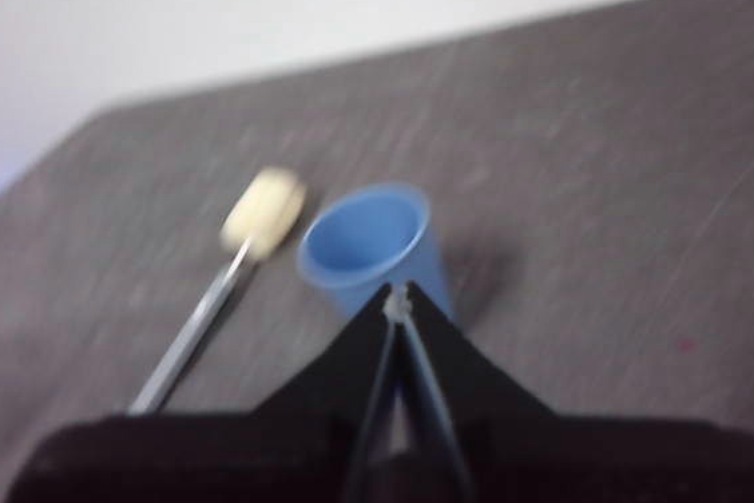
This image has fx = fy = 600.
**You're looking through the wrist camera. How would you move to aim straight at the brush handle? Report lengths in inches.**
7.1 left, 9.3 down

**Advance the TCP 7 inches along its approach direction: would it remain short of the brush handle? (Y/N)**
Y

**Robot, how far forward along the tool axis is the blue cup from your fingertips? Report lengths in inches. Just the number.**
9.9

